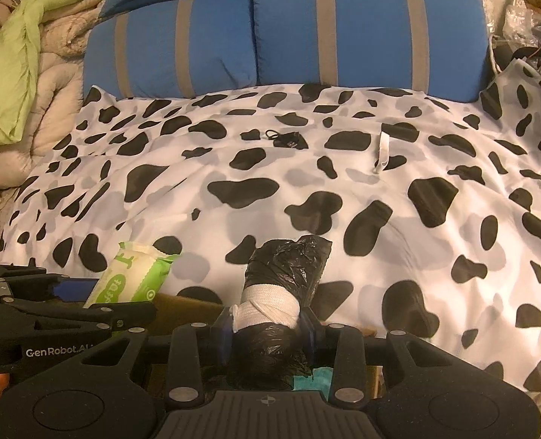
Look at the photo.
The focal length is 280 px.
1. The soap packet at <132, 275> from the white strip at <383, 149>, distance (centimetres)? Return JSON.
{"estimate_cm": 38.3}
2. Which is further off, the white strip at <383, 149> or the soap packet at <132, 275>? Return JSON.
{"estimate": "white strip"}
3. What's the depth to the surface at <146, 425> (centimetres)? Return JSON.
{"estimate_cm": 4.1}
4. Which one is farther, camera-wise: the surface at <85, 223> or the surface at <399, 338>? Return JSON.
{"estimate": "surface at <85, 223>"}
